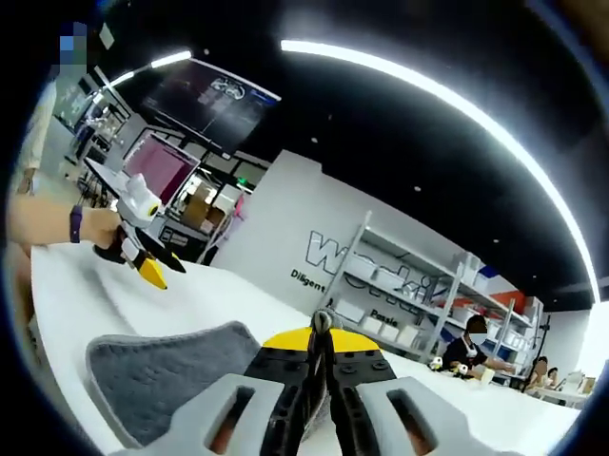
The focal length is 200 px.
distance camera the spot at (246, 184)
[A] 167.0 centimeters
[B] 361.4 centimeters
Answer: B
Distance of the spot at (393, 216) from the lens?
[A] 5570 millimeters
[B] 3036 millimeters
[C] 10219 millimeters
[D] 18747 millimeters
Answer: B
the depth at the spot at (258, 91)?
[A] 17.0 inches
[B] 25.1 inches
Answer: B
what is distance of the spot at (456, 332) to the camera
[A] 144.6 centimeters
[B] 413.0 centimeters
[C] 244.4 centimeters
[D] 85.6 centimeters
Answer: C
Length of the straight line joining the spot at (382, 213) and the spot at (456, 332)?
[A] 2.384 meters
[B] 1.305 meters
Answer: A
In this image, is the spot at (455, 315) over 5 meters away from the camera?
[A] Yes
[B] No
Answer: B
